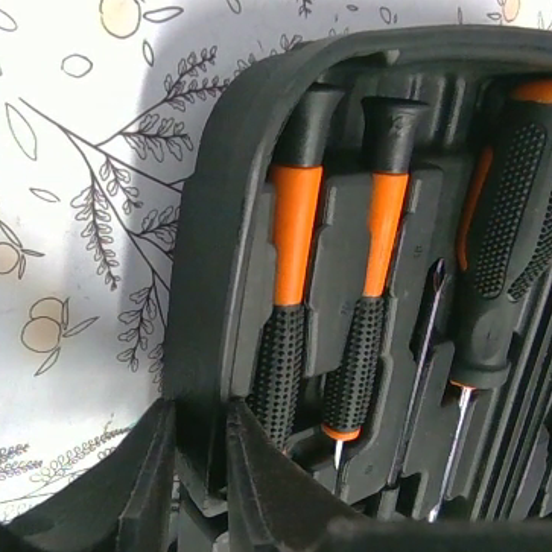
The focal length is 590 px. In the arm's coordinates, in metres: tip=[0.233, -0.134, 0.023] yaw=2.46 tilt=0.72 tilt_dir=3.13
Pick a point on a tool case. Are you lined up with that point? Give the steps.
Tool case: pixel (528, 453)
Where the gripper would land, going straight down: (167, 387)
Error right in the image ~ 0.160 m
Error up in the image ~ -0.074 m
Image right, in the arm's axes = (cos(yaw), sin(yaw)) = (cos(2.46), sin(2.46)) = (-0.777, 0.630)
Image up, in the arm's axes = (-sin(yaw), cos(yaw)) = (-0.630, -0.777)
Move = error right * image right + error up * image up = 0.160 * (-0.777, 0.630) + (-0.074) * (-0.630, -0.777) = (-0.078, 0.158) m
Goal = tip + move = (0.233, -0.134) + (-0.078, 0.158) = (0.155, 0.024) m
Length of the move = sqrt((-0.078)**2 + 0.158**2) = 0.176 m
Lined up (within 0.02 m)? 0.176 >= 0.02, so no
